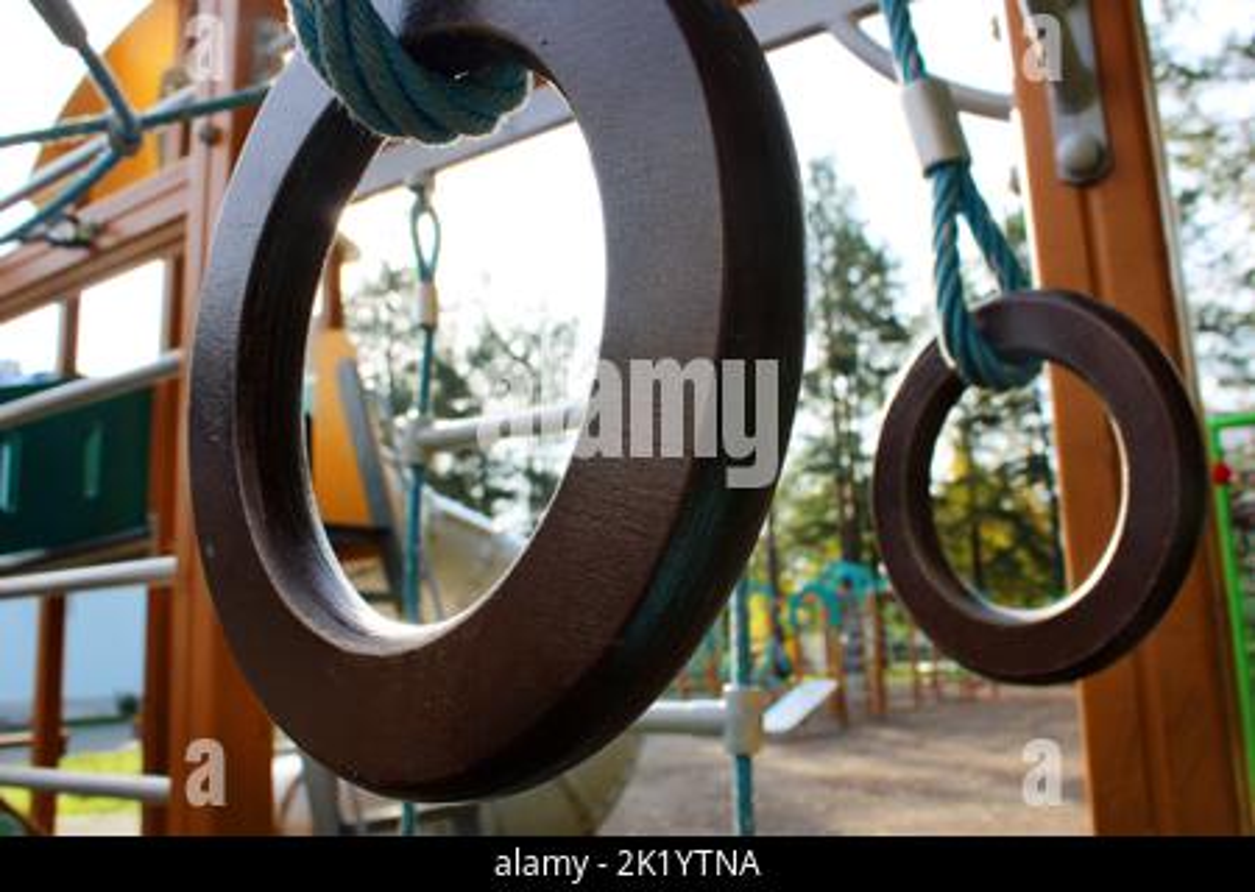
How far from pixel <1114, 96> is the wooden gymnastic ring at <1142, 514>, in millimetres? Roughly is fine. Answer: about 303 mm
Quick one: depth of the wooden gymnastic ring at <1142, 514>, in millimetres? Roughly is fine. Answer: about 728 mm
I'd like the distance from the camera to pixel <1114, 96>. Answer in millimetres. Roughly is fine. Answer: about 877 mm
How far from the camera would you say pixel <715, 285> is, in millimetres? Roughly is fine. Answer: about 520 mm
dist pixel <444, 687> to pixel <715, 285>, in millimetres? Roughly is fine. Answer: about 187 mm
